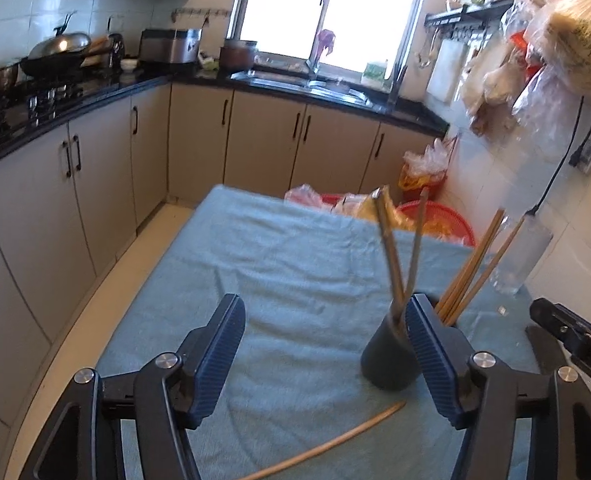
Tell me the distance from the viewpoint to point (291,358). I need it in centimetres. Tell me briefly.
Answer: Point (291,358) sits 34.1 cm from the camera.
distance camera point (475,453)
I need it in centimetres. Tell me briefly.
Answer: Looking through the camera, point (475,453) is about 4.4 cm away.
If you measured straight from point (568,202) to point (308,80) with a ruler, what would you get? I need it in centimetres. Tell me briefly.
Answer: The vector from point (568,202) to point (308,80) has a length of 151.1 cm.
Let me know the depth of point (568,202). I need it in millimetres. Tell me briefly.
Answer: Point (568,202) appears at a camera distance of 519 mm.
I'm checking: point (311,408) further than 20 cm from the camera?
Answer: Yep.
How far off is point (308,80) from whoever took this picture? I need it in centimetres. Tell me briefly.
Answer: The depth of point (308,80) is 161.0 cm.
